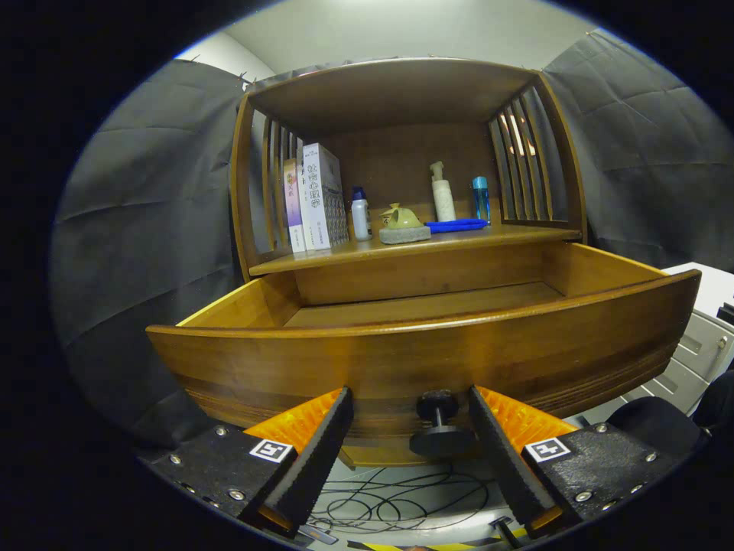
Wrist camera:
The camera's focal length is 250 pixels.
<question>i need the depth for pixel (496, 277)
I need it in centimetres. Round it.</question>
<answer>approx. 41 centimetres</answer>
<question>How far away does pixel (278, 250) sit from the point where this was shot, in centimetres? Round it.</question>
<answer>approx. 49 centimetres</answer>
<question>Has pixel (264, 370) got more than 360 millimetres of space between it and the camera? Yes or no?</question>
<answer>no</answer>
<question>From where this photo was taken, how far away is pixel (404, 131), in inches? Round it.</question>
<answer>approx. 23 inches</answer>
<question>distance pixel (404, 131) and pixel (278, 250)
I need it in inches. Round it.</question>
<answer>approx. 20 inches</answer>
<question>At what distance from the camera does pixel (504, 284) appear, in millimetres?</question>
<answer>approx. 410 millimetres</answer>
